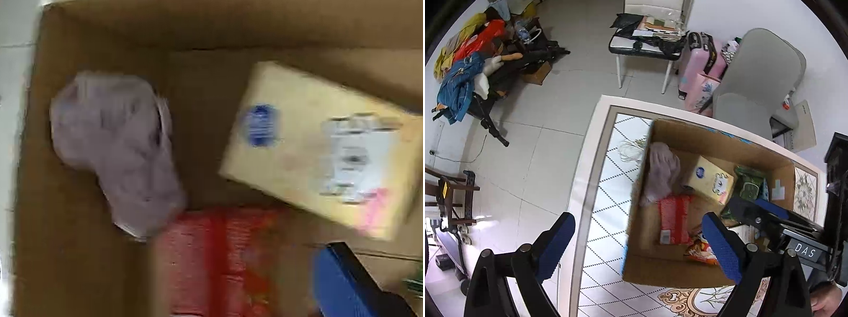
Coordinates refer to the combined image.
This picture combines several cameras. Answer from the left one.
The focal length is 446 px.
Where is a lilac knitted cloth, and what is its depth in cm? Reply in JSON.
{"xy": [122, 141], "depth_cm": 23.4}
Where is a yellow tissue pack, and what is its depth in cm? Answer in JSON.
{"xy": [331, 149], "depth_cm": 20.5}
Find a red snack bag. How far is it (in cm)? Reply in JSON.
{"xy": [216, 284], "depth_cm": 24.4}
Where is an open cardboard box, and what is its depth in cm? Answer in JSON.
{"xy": [72, 270], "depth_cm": 26.6}
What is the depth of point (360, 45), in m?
0.24
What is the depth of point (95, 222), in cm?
28.1
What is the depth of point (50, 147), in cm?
24.8
